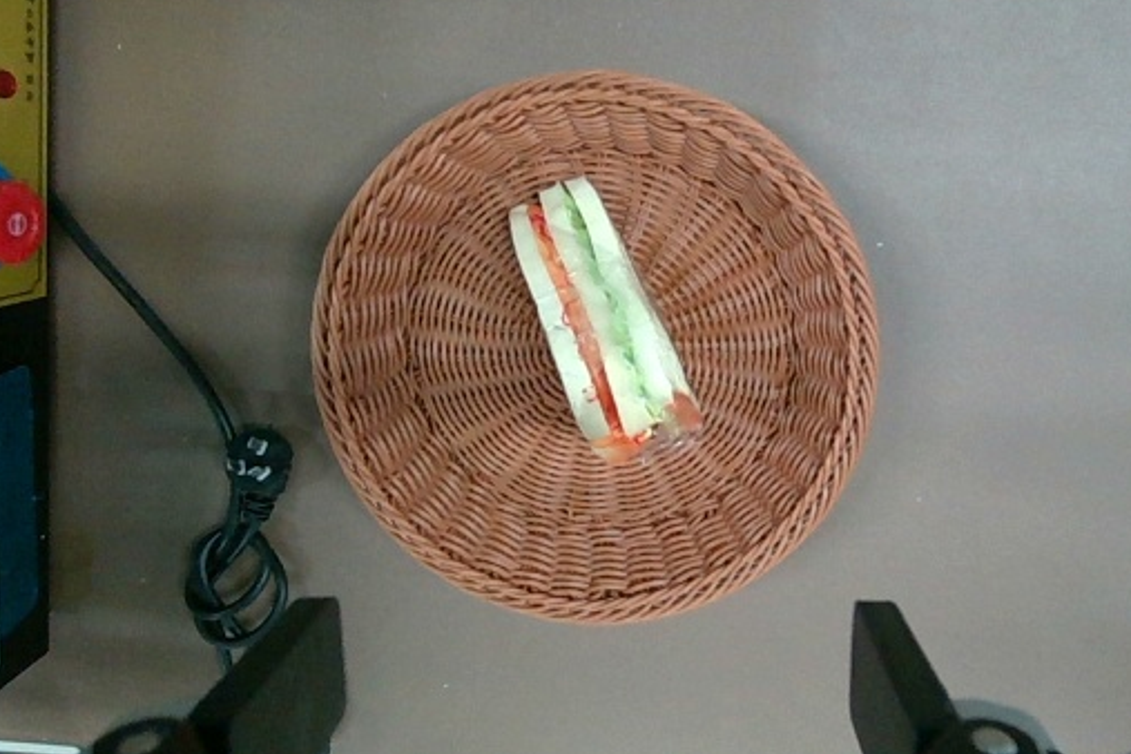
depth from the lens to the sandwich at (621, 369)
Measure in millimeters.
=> about 383 mm
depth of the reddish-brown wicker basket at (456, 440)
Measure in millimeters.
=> about 501 mm
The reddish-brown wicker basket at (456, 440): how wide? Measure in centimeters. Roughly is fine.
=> about 29 cm
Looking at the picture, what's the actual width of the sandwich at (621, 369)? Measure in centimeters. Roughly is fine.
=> about 5 cm
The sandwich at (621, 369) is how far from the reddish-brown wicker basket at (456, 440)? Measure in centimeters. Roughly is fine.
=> about 16 cm
